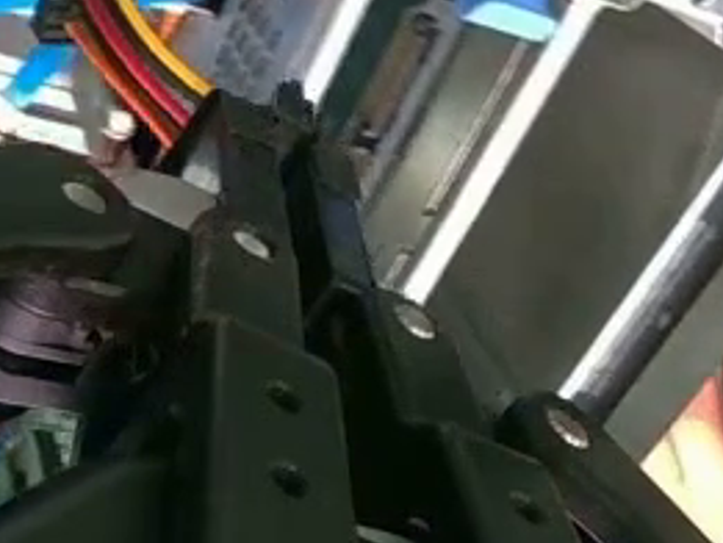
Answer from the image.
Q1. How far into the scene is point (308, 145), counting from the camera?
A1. It's 156 mm away.

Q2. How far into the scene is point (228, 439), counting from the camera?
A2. It's 82 mm away.

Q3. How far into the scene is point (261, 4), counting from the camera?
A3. It's 225 mm away.

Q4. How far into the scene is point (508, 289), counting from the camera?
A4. It's 290 mm away.

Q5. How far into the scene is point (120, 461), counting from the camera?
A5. It's 85 mm away.

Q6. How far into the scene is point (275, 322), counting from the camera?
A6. It's 107 mm away.

